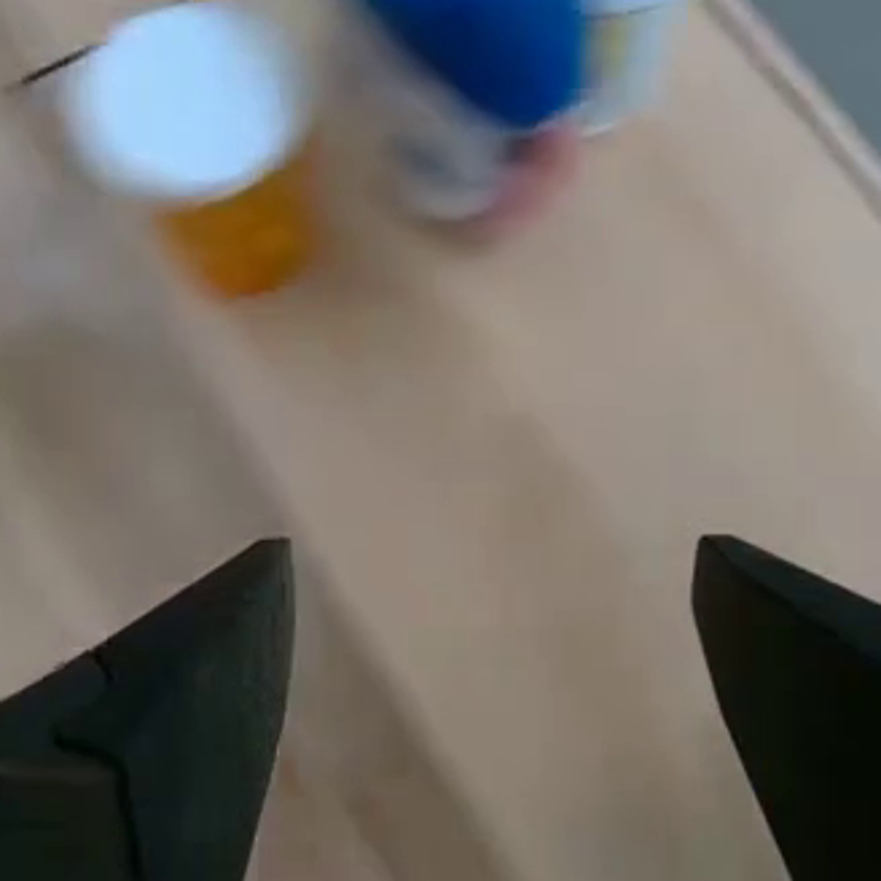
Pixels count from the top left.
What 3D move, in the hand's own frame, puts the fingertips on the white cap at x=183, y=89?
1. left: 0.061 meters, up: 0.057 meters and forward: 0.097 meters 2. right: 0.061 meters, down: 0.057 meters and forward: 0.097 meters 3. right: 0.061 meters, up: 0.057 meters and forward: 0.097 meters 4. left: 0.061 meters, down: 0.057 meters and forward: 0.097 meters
1. left: 0.061 meters, up: 0.057 meters and forward: 0.097 meters

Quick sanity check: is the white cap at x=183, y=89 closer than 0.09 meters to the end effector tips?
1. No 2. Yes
1. No

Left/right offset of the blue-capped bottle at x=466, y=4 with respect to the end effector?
Left: 0.003 meters.

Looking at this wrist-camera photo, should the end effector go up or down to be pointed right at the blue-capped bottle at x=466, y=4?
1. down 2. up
2. up

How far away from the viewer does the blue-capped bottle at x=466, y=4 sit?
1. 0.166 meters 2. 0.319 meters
1. 0.166 meters

